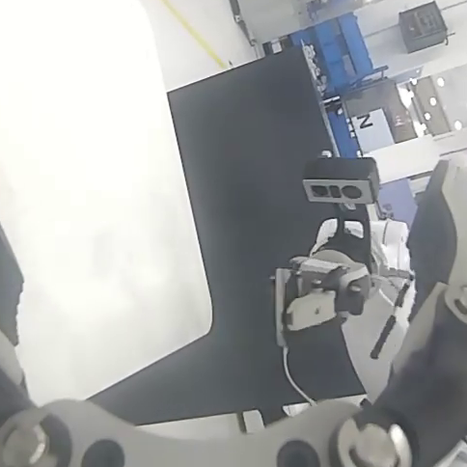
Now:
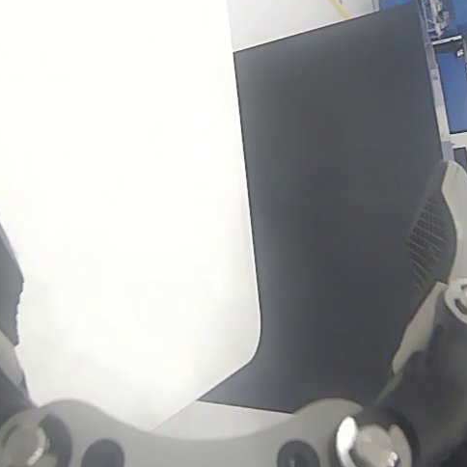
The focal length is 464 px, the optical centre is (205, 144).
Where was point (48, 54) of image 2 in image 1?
[42, 64]
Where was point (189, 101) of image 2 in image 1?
[138, 117]
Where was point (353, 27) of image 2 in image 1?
[257, 68]
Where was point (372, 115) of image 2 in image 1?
[279, 136]
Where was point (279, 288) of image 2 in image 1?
[218, 295]
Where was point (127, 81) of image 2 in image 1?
[95, 94]
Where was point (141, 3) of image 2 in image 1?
[97, 37]
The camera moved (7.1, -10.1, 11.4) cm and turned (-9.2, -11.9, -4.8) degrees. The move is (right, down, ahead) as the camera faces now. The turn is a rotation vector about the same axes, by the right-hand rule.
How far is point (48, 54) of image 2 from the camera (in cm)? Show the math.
In image 1: (42, 64)
Lens distortion: small
Without the rotation = (42, 64) rotated by (9.2, 11.9, 4.8) degrees = (150, -19)
Shift in x = 150 - 48 = 102 px
Pixels from centre = 150 - 205 = -55 px
Depth = (focal length · move right - pixels from centre · move ahead) / shift = (464 · 7.1 - (-55) · 11.4) / 102 = (3294.4 - (-627)) / 102 = 3921.4 / 102 = 38.4 cm
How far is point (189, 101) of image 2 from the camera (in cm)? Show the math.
In image 1: (138, 117)
Lens distortion: small
Without the rotation = (138, 117) rotated by (9.2, 11.9, 4.8) degrees = (240, 40)
Shift in y = 40 - 101 = -61 px
Pixels from centre = 40 - 144 = -104 px
Depth = (focal length · move down - pixels from centre · move ahead) / shift = (464 · (-10.1) - (-104) · 11.4) / (-61) = (-4686.4 - (-1185.6)) / (-61) = -3500.8 / (-61) = 57.4 cm
